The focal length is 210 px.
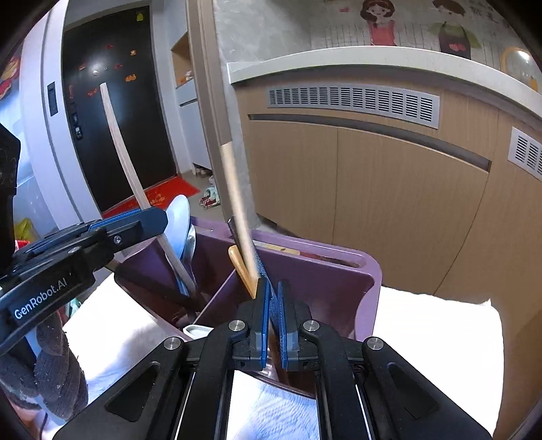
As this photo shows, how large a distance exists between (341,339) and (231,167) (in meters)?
0.116

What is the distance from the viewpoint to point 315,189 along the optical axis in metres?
0.734

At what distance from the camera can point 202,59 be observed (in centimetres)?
61.8

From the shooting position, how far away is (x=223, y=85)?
716 millimetres

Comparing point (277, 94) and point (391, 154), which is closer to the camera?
point (391, 154)

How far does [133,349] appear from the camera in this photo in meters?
0.174

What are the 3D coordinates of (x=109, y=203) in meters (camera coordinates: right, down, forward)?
(-1.757, -0.285, 1.749)

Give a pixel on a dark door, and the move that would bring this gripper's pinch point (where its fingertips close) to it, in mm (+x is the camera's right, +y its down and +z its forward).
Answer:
[119, 111], offset (-1512, -1209, 1268)

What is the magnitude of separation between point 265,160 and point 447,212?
719mm

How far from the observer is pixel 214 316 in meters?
0.123

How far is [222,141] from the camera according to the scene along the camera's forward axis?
0.844m

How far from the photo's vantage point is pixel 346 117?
49.7 centimetres

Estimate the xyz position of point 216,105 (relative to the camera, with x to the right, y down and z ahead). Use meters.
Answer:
(-0.232, -0.523, 0.746)

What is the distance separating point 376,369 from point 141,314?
0.886 ft

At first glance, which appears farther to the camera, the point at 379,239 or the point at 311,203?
the point at 311,203

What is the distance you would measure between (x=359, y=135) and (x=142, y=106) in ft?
6.881

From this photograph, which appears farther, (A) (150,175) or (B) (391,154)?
(A) (150,175)

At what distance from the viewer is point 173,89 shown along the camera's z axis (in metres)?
1.562
